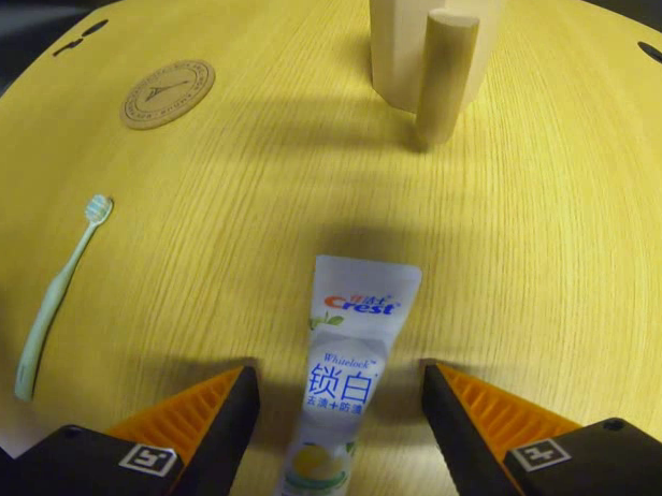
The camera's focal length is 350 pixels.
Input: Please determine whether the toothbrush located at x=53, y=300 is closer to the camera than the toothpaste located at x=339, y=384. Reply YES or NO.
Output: NO
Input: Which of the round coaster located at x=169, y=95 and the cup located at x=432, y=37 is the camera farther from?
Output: My answer is the round coaster.
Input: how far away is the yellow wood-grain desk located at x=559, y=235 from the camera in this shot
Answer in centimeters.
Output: 16.9 centimeters.
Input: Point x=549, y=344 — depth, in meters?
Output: Somewhere near 0.149 meters.
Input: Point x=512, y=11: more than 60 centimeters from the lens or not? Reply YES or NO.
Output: NO
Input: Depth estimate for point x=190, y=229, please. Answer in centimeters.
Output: Depth: 19.6 centimeters.
